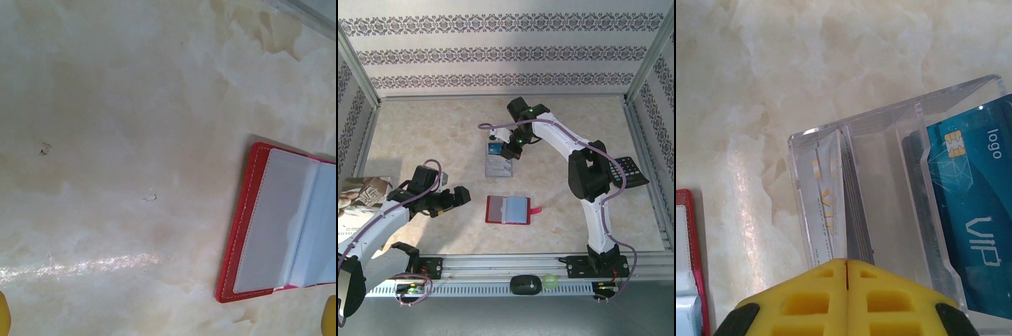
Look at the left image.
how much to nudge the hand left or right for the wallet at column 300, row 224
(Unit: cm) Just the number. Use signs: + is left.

-9.8

